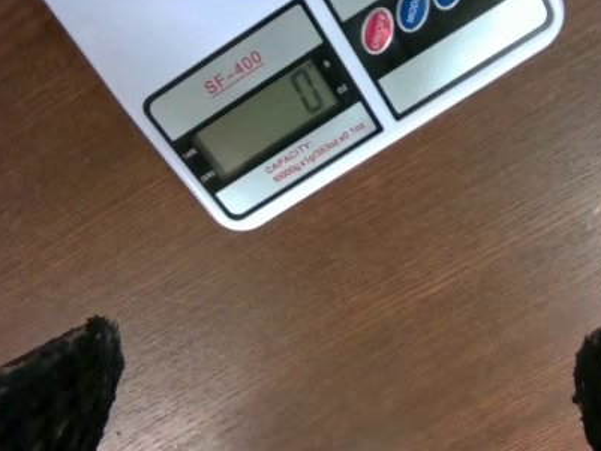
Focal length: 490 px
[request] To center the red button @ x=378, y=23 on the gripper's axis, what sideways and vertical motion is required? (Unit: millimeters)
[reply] Move 8 millimeters to the right and 47 millimeters up.
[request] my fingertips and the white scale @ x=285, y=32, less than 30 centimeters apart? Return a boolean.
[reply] True
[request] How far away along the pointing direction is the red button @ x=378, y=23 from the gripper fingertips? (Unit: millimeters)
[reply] It's 107 millimeters.
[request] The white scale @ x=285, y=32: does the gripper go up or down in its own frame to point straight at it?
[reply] The gripper should go up.
